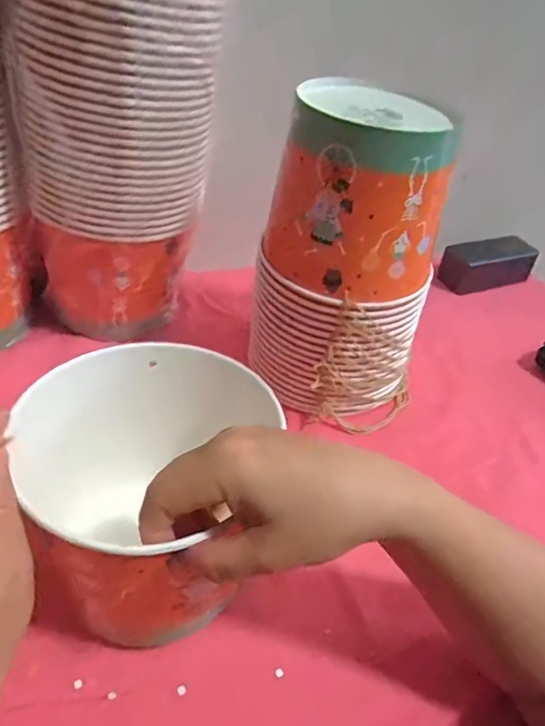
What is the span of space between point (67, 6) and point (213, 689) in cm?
46.8

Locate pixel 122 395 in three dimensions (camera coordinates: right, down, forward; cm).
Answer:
(-10.8, 2.3, 38.0)

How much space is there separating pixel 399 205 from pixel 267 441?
231mm

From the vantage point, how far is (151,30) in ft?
1.219

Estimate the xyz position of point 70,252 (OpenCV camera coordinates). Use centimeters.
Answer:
(-19.1, -10.4, 49.8)

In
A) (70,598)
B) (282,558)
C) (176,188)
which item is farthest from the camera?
(176,188)

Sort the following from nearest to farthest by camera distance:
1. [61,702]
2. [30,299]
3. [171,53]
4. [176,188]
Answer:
[61,702], [171,53], [176,188], [30,299]

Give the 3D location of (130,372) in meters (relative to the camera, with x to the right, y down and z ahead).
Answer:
(-0.102, 0.007, 0.378)

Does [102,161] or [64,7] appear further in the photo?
[102,161]

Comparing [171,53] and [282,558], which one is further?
[171,53]

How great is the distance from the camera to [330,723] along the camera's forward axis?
329mm

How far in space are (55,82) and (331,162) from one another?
21.4 centimetres

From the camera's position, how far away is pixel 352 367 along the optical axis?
470 mm

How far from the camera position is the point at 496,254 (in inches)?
29.49

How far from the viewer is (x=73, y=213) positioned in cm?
46.0

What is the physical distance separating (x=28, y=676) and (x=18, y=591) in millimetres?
117

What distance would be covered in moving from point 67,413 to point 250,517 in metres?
0.188

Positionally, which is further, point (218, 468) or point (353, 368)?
point (353, 368)

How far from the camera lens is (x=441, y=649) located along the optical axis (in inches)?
13.60

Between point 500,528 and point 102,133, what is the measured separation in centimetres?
39.4

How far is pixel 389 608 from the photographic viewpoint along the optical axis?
14.71 inches

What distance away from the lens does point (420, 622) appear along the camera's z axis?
36.0cm

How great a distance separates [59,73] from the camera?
0.388 metres
